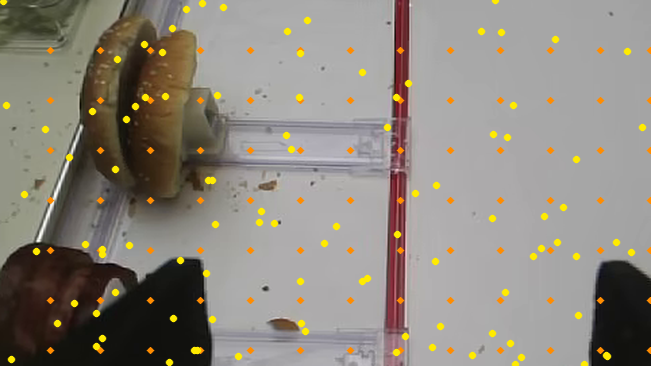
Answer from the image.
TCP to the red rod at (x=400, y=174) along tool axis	261 millimetres.
